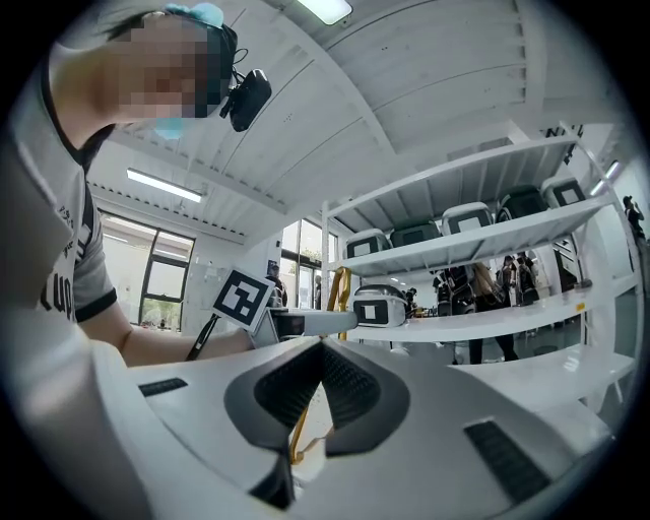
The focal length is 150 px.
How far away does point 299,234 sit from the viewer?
15.157ft

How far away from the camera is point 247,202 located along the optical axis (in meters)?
2.35

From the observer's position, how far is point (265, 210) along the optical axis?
101.81 inches

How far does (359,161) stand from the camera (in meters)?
1.66

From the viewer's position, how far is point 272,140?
1.35 m

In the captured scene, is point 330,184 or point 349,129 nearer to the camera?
point 349,129

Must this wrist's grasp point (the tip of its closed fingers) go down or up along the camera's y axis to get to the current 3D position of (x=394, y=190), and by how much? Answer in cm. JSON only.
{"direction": "up", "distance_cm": 47.0}

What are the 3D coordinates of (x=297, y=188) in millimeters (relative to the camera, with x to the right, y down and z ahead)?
(-391, -1058, 2096)

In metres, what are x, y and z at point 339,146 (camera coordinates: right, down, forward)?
(0.177, -1.269, 1.467)

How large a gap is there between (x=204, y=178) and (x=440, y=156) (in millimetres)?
2770

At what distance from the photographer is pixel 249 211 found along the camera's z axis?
101.96 inches

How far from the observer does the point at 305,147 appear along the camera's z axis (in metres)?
1.48

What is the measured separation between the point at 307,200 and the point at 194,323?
2931 mm

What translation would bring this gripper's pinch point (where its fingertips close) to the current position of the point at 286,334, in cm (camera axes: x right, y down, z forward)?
(-3.6, 3.4, 6.0)

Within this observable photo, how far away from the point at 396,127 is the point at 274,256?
11.873 feet

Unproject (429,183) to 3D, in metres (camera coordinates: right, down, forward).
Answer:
(0.640, -0.472, 0.765)

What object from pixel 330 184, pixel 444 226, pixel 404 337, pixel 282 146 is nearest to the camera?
pixel 404 337

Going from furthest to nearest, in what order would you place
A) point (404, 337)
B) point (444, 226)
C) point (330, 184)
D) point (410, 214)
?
1. point (330, 184)
2. point (410, 214)
3. point (444, 226)
4. point (404, 337)

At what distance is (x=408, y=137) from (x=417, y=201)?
1.02 meters

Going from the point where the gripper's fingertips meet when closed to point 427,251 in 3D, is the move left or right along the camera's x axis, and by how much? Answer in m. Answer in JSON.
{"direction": "right", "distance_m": 0.490}

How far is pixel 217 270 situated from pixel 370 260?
3.04 metres

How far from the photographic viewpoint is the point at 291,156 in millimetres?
1586

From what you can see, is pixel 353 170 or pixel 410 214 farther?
pixel 353 170

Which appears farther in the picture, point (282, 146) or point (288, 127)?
point (282, 146)

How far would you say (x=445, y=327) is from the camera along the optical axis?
0.55 m

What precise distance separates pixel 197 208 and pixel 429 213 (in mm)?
3514

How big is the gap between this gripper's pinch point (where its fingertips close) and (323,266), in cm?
90.7
